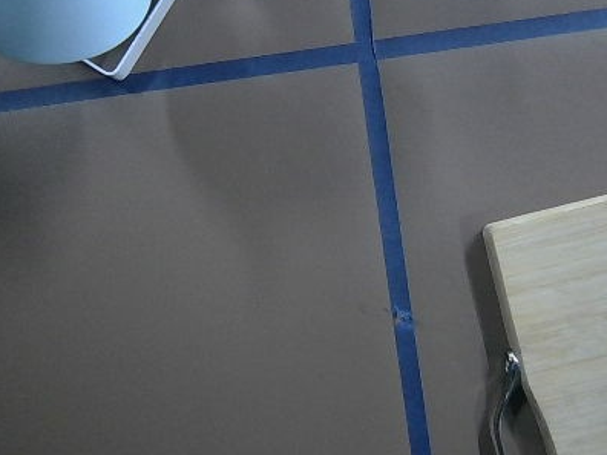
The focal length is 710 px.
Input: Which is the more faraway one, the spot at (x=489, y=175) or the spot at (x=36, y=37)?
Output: The spot at (x=489, y=175)
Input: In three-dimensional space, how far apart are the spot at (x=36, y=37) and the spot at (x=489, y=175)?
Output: 210 millimeters
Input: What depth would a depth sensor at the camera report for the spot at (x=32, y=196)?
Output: 352 millimeters
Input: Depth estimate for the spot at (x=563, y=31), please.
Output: 344 millimeters
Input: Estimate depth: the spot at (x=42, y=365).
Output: 352 millimeters
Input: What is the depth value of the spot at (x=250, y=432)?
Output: 349 millimeters
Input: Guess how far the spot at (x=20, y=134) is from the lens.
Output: 352 millimeters
